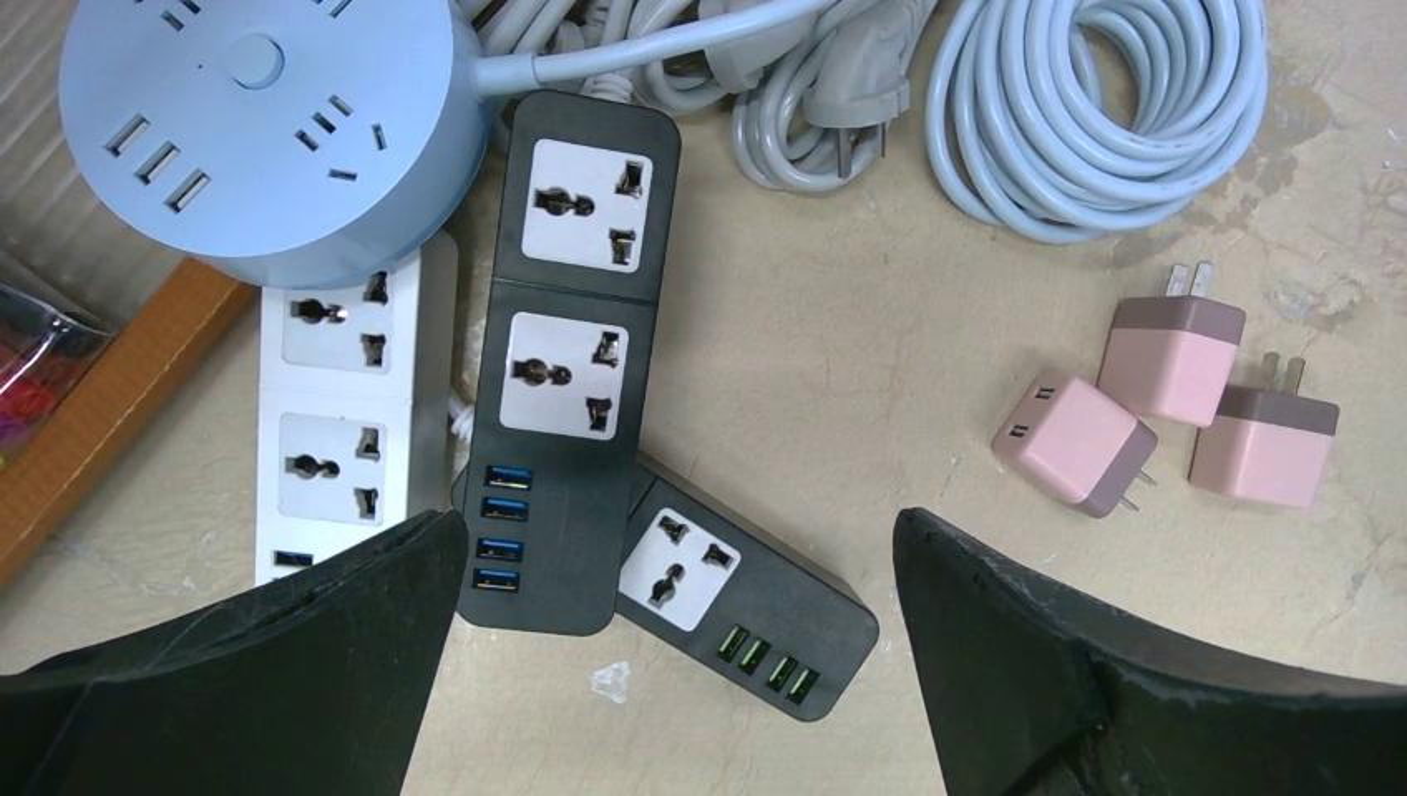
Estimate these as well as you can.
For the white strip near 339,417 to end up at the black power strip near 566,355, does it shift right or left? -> right
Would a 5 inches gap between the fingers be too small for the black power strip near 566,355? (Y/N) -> N
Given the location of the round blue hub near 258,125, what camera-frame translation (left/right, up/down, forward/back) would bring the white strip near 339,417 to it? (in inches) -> left: 0.1 inches, then up: 3.1 inches, then back: 1.4 inches
